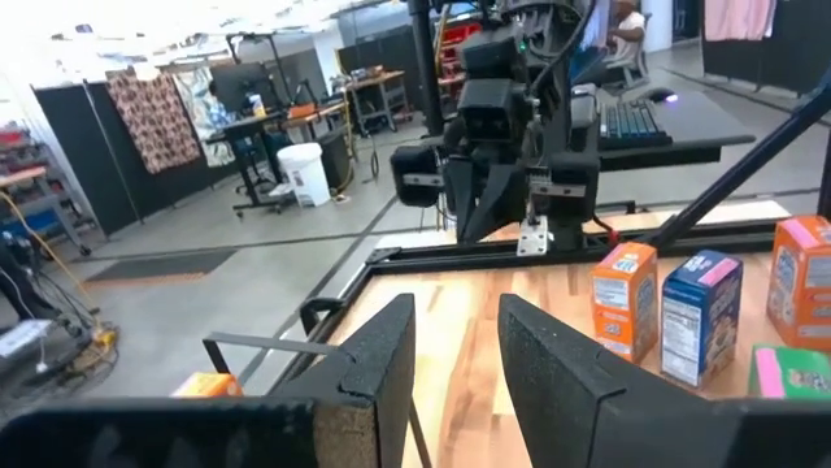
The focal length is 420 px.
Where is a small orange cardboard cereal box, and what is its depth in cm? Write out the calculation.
Position in the image: (205, 384)
Edge pixels: (182, 384), (239, 384)
Size in the image = 239 - 182 = 57 px
Actual size ≈ 4.6 cm
Depth = focal length · actual size / size in the image = 420 · 4.6 / 57 = 33.9 cm
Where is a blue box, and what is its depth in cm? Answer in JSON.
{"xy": [703, 286], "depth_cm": 38.8}
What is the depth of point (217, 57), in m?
5.13
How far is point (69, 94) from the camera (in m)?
4.30
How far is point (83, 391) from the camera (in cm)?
218.7
